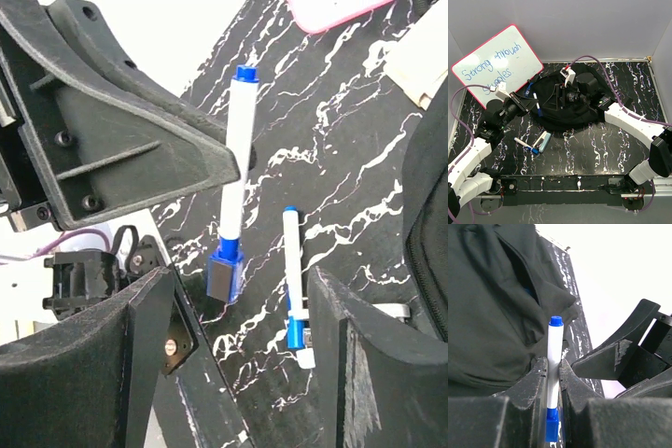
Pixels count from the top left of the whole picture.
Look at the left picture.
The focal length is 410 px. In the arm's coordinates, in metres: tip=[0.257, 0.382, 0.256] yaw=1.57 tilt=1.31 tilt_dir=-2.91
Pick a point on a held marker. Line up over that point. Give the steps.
Held marker: at (240, 155)
Spot straight below the gripper: (438, 326)
Gap right in the picture ~ 0.007 m (measured in the arm's xy plane; from this camera angle, the point appears left of the landing spot)
Gap up in the picture ~ 0.045 m
Picture right, in the arm's axes = (cos(yaw), sin(yaw)) = (cos(1.57), sin(1.57)) = (0.001, 1.000)
Picture up, in the arm's axes = (-sin(yaw), cos(yaw)) = (-1.000, 0.001)
Move = gap right * picture right + gap up * picture up = 0.007 * (0.001, 1.000) + 0.045 * (-1.000, 0.001) = (-0.045, 0.007) m
Goal = tip + move = (0.257, 0.382) + (-0.045, 0.007) = (0.212, 0.389) m
Distance to move = sqrt((-0.045)**2 + 0.007**2) = 0.046 m
Lined up to begin with (within 0.02 m)? 0.046 >= 0.02, so no
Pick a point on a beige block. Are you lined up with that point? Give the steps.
Beige block: at (434, 47)
Spot straight below the gripper: (438, 326)
Gap right in the picture ~ 0.042 m
Gap up in the picture ~ 0.237 m
Picture right, in the arm's axes = (cos(yaw), sin(yaw)) = (cos(1.57), sin(1.57)) = (0.001, 1.000)
Picture up, in the arm's axes = (-sin(yaw), cos(yaw)) = (-1.000, 0.001)
Move = gap right * picture right + gap up * picture up = 0.042 * (0.001, 1.000) + 0.237 * (-1.000, 0.001) = (-0.237, 0.042) m
Goal = tip + move = (0.257, 0.382) + (-0.237, 0.042) = (0.020, 0.424) m
Distance to move = sqrt((-0.237)**2 + 0.042**2) = 0.241 m
Lined up (within 0.02 m)? 0.241 >= 0.02, so no
